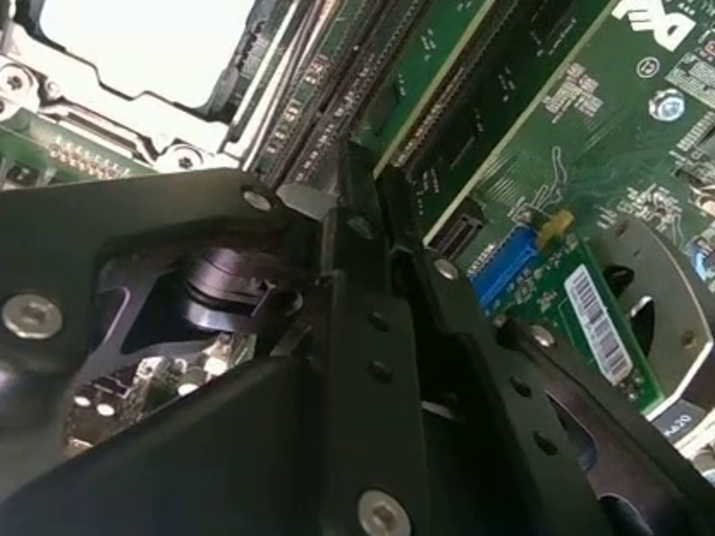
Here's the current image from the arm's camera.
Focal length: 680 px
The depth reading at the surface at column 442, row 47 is 6 in.
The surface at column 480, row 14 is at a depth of 6 in.
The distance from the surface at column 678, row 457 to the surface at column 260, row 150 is 5 in.
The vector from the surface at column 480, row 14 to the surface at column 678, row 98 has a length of 2 in.
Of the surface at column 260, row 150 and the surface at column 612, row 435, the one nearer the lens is the surface at column 612, row 435.
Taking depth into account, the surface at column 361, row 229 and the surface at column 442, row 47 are 2 in apart.
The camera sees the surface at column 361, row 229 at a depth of 5 in.
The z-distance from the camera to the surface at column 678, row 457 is 4 in.
